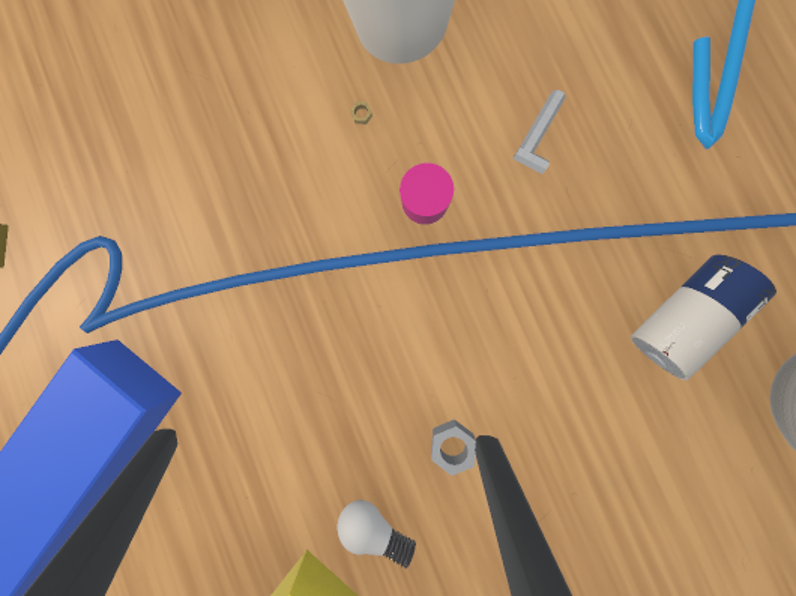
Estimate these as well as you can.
how much left or right till im lined up with the cap
Answer in cm.
Answer: Right by 3.5 cm.
gripper to the battery: go left or go right?
Answer: Right.
Left or right: which way must the jaws travel to line up with the nut at (457, 460)?
Answer: Right.
Report fingertip-to-bulb range. Answer in cm.
Answer: 11.1 cm.
lateral delta fingertips to the nut at (358, 107)
Answer in cm.
Answer: Right by 0.5 cm.
how far sideways is the spot at pixel (565, 518) from the tool tip
Answer in cm.
Answer: Right by 10.1 cm.
Is the gripper pointing at the hex key tightly enough, meaning within 5 cm? True or false?
Answer: False.
How far would my fingertips travel in a straight line to get to the spot at pixel (71, 206)? Answer in cm.
Answer: 20.9 cm.
